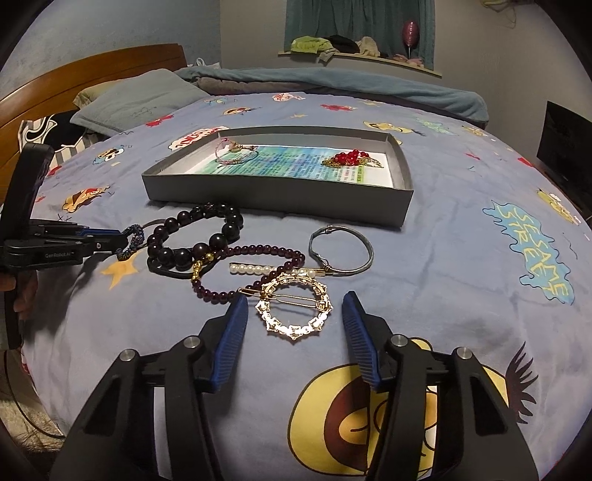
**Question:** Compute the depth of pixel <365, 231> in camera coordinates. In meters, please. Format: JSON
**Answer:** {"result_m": 0.176}

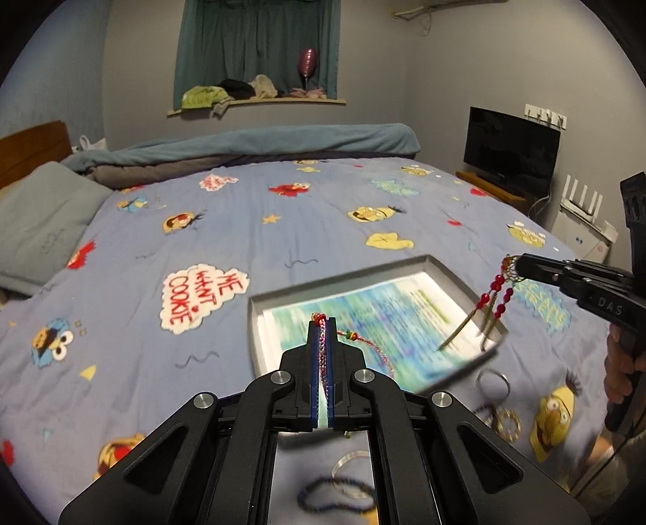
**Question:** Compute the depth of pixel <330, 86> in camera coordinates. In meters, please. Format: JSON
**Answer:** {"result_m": 1.867}

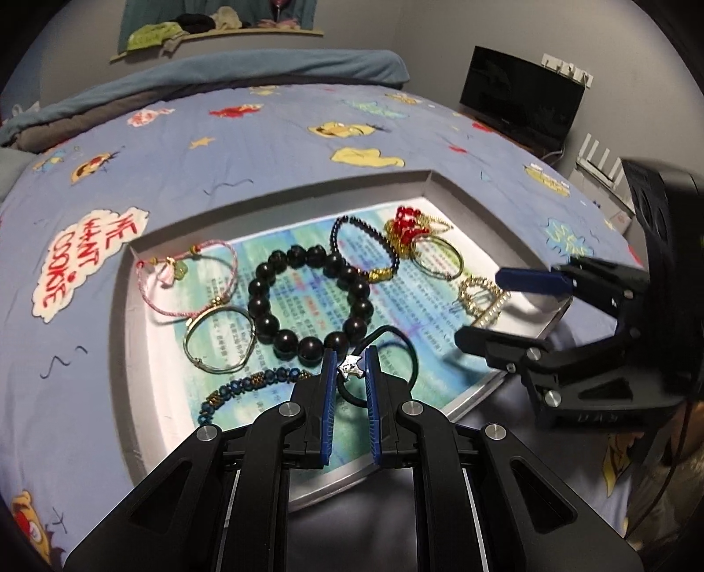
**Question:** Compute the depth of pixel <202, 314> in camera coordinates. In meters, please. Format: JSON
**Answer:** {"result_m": 0.153}

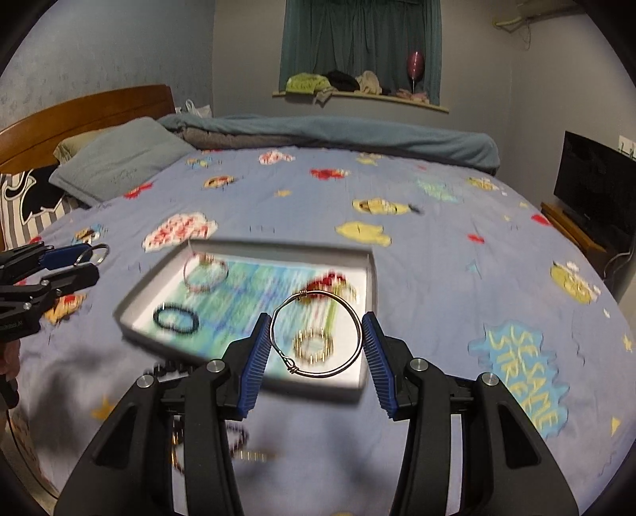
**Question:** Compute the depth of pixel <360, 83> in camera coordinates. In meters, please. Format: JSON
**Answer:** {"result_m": 1.862}

